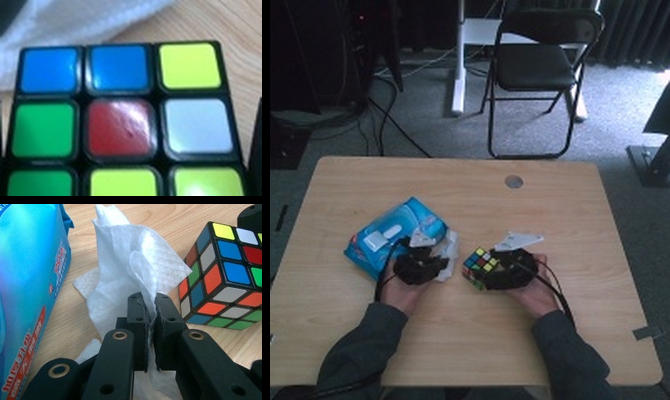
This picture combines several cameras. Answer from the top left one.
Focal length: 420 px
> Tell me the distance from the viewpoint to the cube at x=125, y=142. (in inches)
3.4 inches
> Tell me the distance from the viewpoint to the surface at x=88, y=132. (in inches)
3.4 inches
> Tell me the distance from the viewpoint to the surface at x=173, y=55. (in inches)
3.9 inches
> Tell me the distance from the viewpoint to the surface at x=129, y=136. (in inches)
3.4 inches
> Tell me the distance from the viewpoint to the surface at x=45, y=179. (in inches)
3.2 inches
